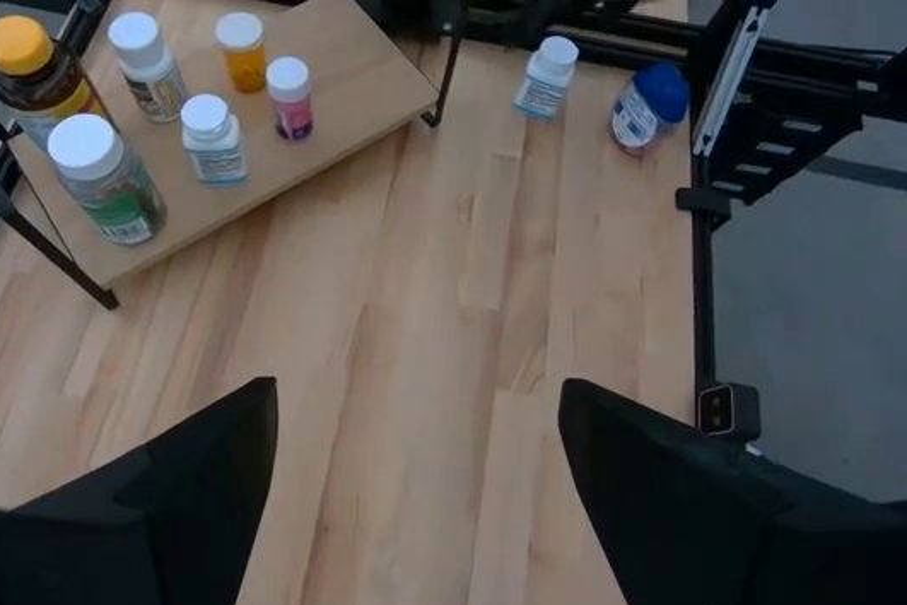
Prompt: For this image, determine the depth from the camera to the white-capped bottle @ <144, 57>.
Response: That's 48.9 centimeters.

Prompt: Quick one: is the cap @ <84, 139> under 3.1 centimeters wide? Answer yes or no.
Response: no

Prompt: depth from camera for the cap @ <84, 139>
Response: It's 41.4 centimeters away.

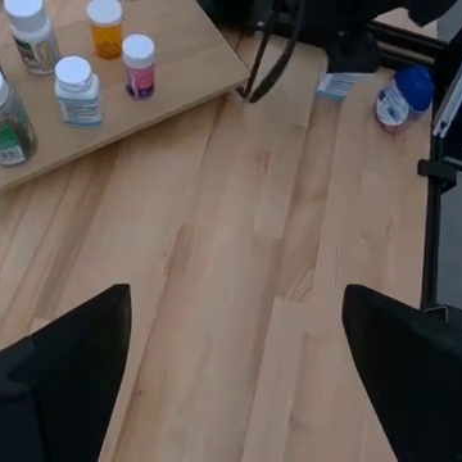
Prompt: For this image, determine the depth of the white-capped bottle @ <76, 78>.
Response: That's 45.9 centimeters.

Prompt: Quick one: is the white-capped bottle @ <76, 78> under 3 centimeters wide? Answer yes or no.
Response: no

